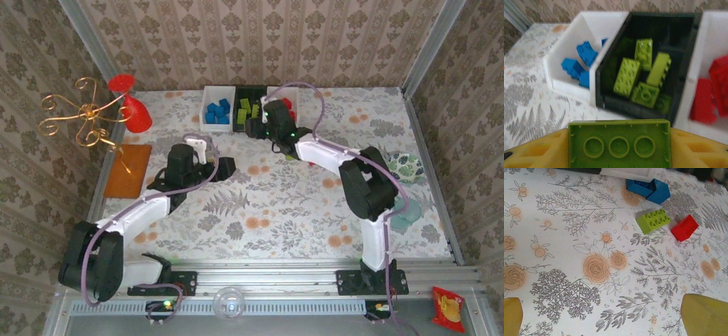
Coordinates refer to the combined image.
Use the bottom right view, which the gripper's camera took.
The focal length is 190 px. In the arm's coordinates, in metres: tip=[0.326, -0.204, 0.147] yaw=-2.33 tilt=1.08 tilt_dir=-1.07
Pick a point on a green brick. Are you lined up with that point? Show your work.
Green brick: pixel (653, 220)
Spot straight below the gripper: (541, 328)
Error right in the image ≈ 0.166 m
Error up in the image ≈ 0.177 m
Image right, in the arm's axes = (cos(yaw), sin(yaw)) = (cos(-2.33), sin(-2.33)) = (-0.688, -0.725)
Image up, in the arm's axes = (-sin(yaw), cos(yaw)) = (0.725, -0.688)
Move = error right × image right + error up × image up = 0.166 × (-0.688, -0.725) + 0.177 × (0.725, -0.688) = (0.014, -0.242) m
Target = tip + move = (0.326, -0.204) + (0.014, -0.242) = (0.340, -0.446) m
Distance to move = √(0.014² + (-0.242)²) = 0.242 m
Lined up (within 0.02 m)? 0.242 ≥ 0.02, so no
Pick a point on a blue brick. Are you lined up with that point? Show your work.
Blue brick: pixel (649, 188)
Spot straight below the gripper: (541, 328)
Error right in the image ≈ 0.166 m
Error up in the image ≈ 0.250 m
Image right, in the arm's axes = (cos(yaw), sin(yaw)) = (cos(-2.33), sin(-2.33)) = (-0.688, -0.725)
Image up, in the arm's axes = (-sin(yaw), cos(yaw)) = (0.725, -0.688)
Move = error right × image right + error up × image up = 0.166 × (-0.688, -0.725) + 0.250 × (0.725, -0.688) = (0.067, -0.292) m
Target = tip + move = (0.326, -0.204) + (0.067, -0.292) = (0.393, -0.496) m
Distance to move = √(0.067² + (-0.292)²) = 0.300 m
Lined up (within 0.02 m)? 0.300 ≥ 0.02, so no
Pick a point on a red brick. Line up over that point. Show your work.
Red brick: pixel (685, 227)
Spot straight below the gripper: (541, 328)
Error right in the image ≈ 0.250 m
Error up in the image ≈ 0.184 m
Image right, in the arm's axes = (cos(yaw), sin(yaw)) = (cos(-2.33), sin(-2.33)) = (-0.688, -0.725)
Image up, in the arm's axes = (-sin(yaw), cos(yaw)) = (0.725, -0.688)
Move = error right × image right + error up × image up = 0.250 × (-0.688, -0.725) + 0.184 × (0.725, -0.688) = (-0.039, -0.308) m
Target = tip + move = (0.326, -0.204) + (-0.039, -0.308) = (0.287, -0.512) m
Distance to move = √((-0.039)² + (-0.308)²) = 0.310 m
Lined up to begin with (within 0.02 m)? 0.310 ≥ 0.02, so no
